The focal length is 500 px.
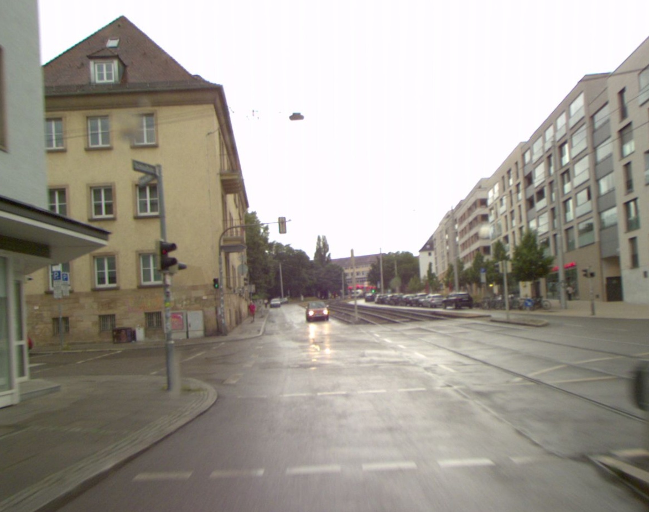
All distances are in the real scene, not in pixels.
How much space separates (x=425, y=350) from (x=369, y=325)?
12.3 metres

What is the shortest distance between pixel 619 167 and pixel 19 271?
42904mm

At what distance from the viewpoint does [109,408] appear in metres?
8.10

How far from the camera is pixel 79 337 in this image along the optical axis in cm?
2697

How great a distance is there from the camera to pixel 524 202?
64.5 m

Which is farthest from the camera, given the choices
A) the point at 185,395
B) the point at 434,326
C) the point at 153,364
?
the point at 434,326

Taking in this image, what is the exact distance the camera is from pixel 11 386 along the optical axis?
7.77m

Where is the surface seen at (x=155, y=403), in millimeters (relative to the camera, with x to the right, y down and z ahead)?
(-2844, 2529, 8396)

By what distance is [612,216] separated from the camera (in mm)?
42016

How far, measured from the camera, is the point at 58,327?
27.2 m

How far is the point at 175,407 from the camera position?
26.9 feet

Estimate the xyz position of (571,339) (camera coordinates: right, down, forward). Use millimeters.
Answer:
(6902, 2378, 13649)

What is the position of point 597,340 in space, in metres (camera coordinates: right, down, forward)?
(7.17, 2.27, 12.78)

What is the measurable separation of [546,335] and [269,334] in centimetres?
1614

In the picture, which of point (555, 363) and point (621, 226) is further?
point (621, 226)

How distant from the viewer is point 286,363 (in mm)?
14349

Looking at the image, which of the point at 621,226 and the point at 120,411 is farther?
the point at 621,226

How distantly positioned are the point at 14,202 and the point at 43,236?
1.32m

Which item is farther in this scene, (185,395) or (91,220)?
(91,220)

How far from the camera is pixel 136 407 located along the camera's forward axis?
321 inches

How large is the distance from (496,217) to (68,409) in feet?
257

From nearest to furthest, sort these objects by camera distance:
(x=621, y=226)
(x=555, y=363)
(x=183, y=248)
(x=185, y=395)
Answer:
(x=185, y=395)
(x=555, y=363)
(x=183, y=248)
(x=621, y=226)

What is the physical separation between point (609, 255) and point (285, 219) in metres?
31.2
